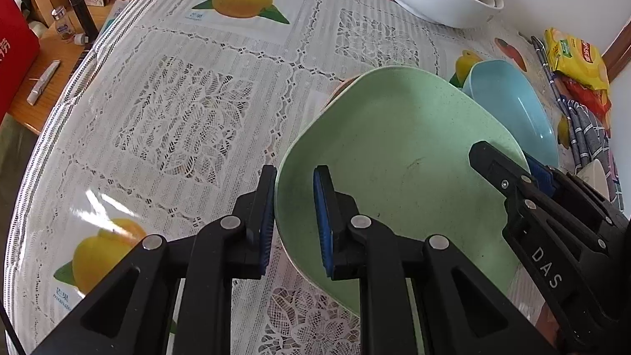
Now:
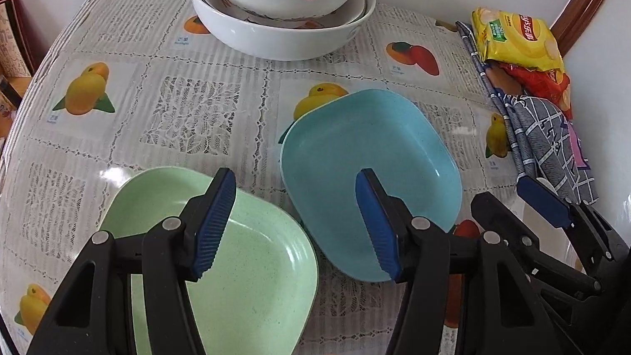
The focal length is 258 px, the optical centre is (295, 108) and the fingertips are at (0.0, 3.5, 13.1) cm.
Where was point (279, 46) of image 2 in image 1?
[452, 8]
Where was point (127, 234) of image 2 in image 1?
[357, 135]
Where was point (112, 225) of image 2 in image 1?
[328, 124]
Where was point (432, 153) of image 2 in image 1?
[537, 122]
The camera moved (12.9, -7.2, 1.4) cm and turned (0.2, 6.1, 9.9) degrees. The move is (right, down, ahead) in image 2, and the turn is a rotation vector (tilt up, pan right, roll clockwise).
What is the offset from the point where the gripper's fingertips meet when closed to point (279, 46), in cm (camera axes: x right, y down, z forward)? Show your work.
Same point in image 1: (452, 8)
Lens distortion: too large to triangulate
Depth ≈ 21.0 cm
Right of the camera ≈ -1.4 cm
Down from the camera ≈ -5.2 cm
From the fingertips = (right, down, depth) - fingertips = (-1.4, -5.2, 21.0) - (0.0, 3.5, 13.1) = (-1.4, -8.7, 7.9) cm
Between the fingers? no
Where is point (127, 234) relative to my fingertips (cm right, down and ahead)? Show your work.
Same point in image 1: (357, 135)
Lens distortion: too large to triangulate
Depth ≈ 13.5 cm
Right of the camera ≈ -11.7 cm
Down from the camera ≈ 8.8 cm
From the fingertips = (right, down, depth) - fingertips = (-11.7, 8.8, 13.5) - (0.0, 3.5, 13.1) = (-11.7, 5.3, 0.4) cm
Between the fingers? no
